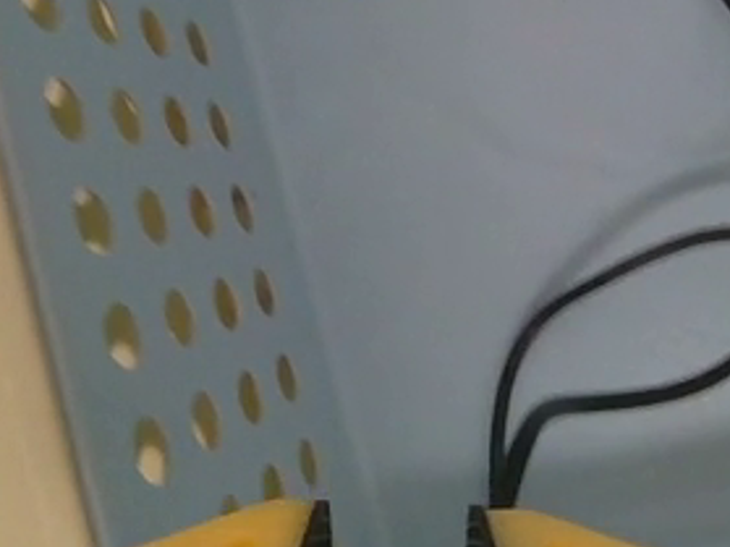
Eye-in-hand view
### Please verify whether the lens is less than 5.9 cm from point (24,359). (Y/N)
N

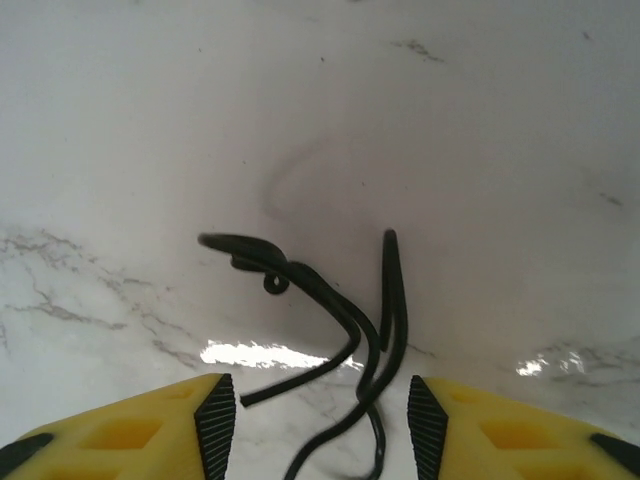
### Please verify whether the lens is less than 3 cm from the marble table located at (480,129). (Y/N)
N

